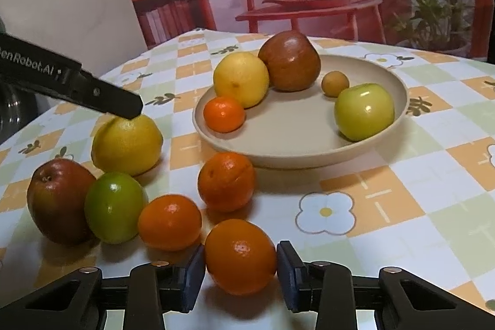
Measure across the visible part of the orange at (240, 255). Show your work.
Actual size ≈ 3.5 cm
Opposite edges: (237, 218), (244, 296)
Apparent size = √((244 − 237)² + (296 − 218)²) = 78 px
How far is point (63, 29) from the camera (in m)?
1.064
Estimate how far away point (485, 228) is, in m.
0.159
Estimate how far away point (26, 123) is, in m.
1.072
